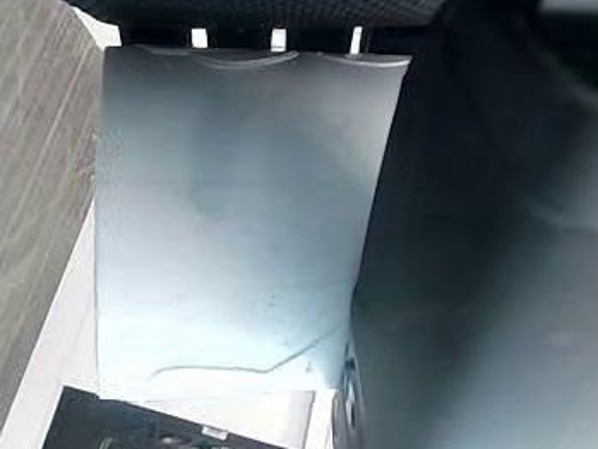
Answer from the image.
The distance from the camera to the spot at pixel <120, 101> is 85 millimeters.
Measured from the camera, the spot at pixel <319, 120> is 86 millimeters away.
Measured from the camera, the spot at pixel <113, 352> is 90 millimeters away.
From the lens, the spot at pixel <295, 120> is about 86 millimeters away.
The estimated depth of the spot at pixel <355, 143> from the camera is 86 millimeters.
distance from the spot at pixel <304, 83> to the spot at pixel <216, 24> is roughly 18 millimeters
